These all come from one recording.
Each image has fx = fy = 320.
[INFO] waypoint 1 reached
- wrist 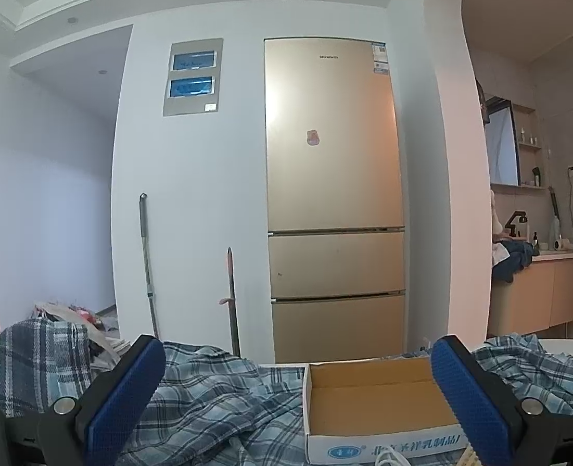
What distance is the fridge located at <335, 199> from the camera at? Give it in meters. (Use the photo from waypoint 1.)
about 1.176 meters
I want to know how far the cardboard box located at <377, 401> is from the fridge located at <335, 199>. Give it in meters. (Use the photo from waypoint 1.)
about 0.873 meters
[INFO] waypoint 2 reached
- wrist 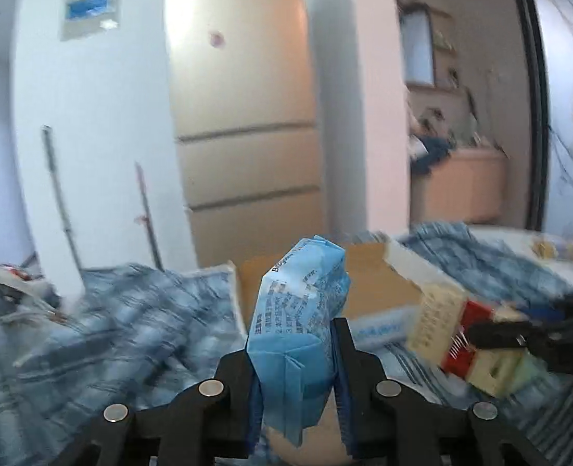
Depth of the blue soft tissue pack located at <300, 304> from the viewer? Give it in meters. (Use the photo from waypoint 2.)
about 0.105 meters
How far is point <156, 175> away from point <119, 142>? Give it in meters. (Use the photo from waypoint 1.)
about 0.343 meters
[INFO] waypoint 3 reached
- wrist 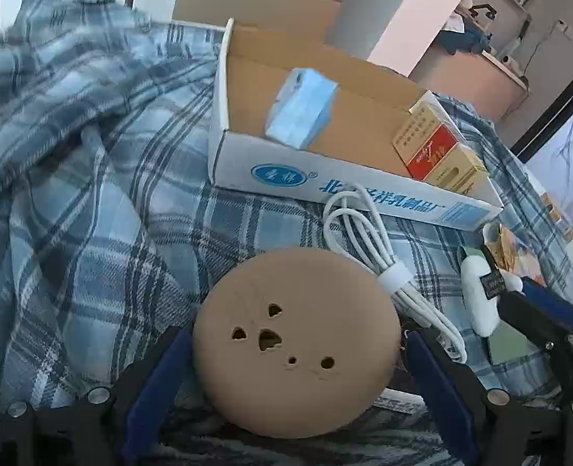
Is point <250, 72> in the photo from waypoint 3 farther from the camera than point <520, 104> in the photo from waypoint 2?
no
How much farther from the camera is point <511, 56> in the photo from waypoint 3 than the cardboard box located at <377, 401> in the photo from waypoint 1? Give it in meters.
1.062 meters
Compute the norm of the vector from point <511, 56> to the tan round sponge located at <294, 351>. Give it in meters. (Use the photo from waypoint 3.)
about 2.295 meters
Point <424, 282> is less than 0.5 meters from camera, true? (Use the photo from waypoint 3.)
yes
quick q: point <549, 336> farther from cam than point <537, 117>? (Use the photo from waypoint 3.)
no
